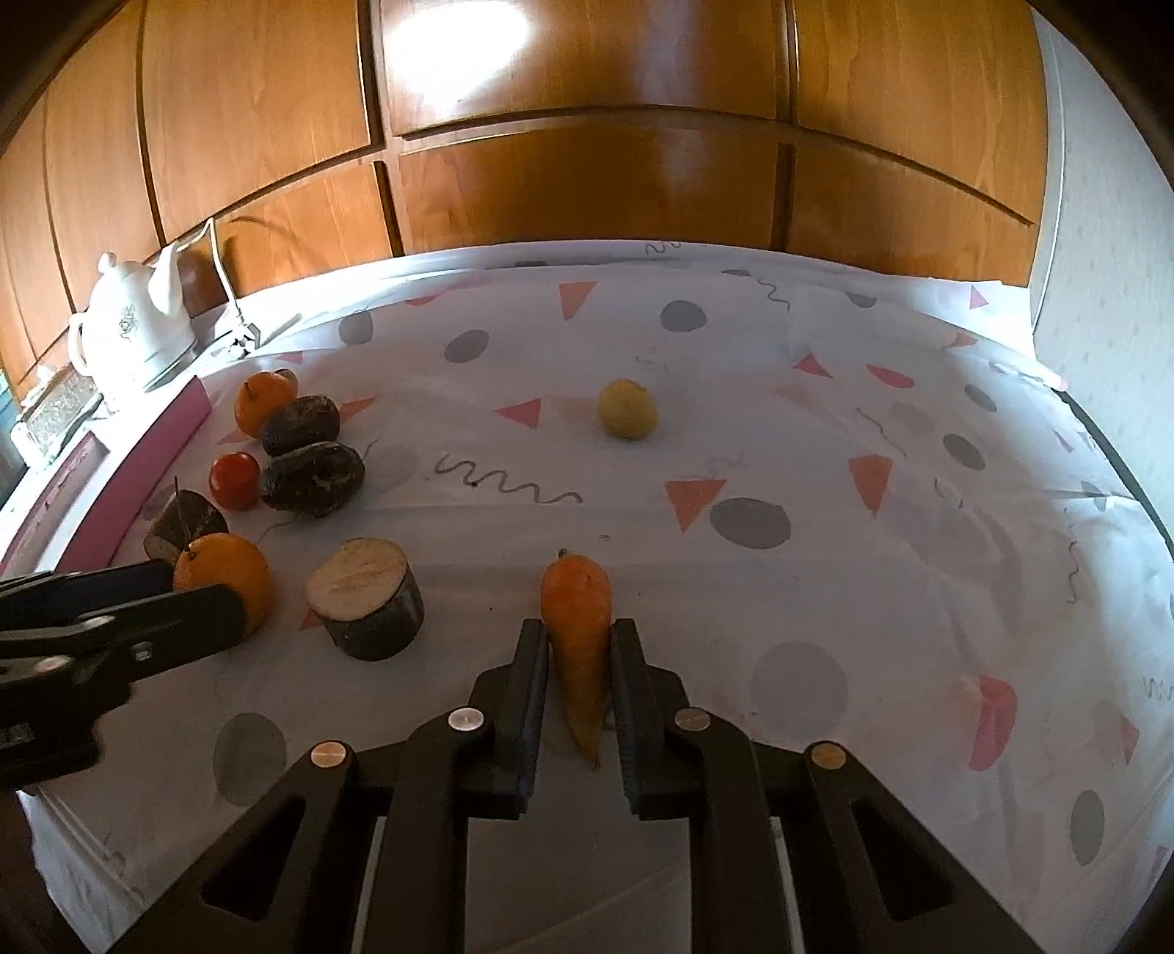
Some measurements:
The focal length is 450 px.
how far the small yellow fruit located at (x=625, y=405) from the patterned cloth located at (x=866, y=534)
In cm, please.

11.5 cm

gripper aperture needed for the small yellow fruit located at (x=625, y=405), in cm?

2.6 cm

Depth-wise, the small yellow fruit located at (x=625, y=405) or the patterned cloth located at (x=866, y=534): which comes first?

the patterned cloth

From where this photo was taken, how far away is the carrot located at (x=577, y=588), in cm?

12.3 cm

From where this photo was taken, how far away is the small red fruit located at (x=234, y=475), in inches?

6.6 in

